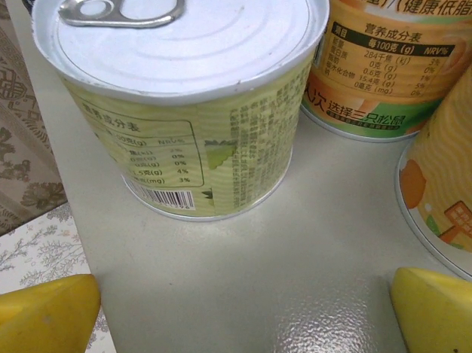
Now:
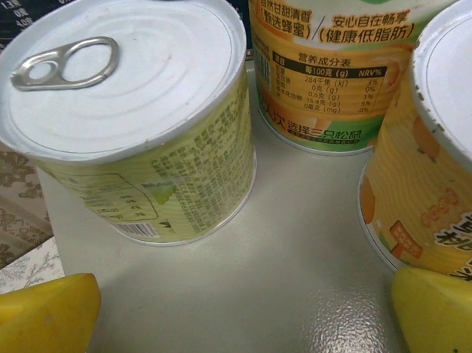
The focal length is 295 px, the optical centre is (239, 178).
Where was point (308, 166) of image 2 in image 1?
[344, 150]
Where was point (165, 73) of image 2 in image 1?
[243, 21]
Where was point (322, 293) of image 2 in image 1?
[366, 276]
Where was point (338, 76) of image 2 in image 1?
[402, 52]
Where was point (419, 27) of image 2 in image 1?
out of view
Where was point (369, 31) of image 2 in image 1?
[451, 3]
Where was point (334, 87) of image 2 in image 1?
[394, 65]
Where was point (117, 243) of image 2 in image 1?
[142, 215]
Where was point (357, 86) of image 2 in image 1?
[418, 65]
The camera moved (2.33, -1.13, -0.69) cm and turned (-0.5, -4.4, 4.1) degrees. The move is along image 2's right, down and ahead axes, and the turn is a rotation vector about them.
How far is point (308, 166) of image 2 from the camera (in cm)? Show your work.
Match in image 1: (344, 150)
Lens distortion: small
Without the rotation = (344, 150) rotated by (0.5, 4.4, -4.1) degrees = (368, 138)
Parallax in x = 368 - 308 = 60 px
Pixels from centre = 368 - 239 = 129 px
Depth = (focal length * move right - pixels from centre * move ahead) / parallax = (295 * 2.33 - 129 * (-0.69)) / 60 = (687.35 - (-89.01)) / 60 = 776.36 / 60 = 12.9 cm
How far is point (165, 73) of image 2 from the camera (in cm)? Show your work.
Match in image 1: (243, 21)
Lens distortion: small
Without the rotation = (243, 21) rotated by (0.5, 4.4, -4.1) degrees = (254, 17)
Parallax in x = 254 - 165 = 89 px
Pixels from centre = 254 - 239 = 15 px
Depth = (focal length * move right - pixels from centre * move ahead) / parallax = (295 * 2.33 - 15 * (-0.69)) / 89 = (687.35 - (-10.35)) / 89 = 697.7 / 89 = 7.8 cm
